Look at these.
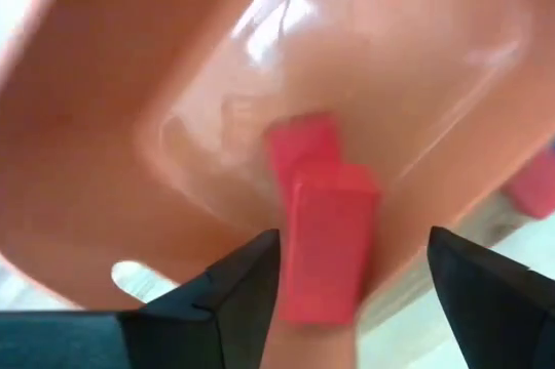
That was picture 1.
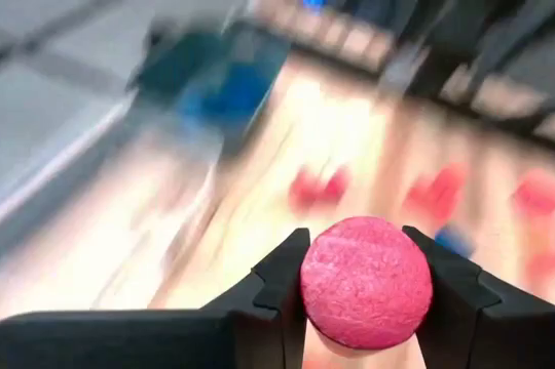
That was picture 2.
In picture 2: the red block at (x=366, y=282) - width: 3.0 cm
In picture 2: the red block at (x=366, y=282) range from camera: 7.4 cm
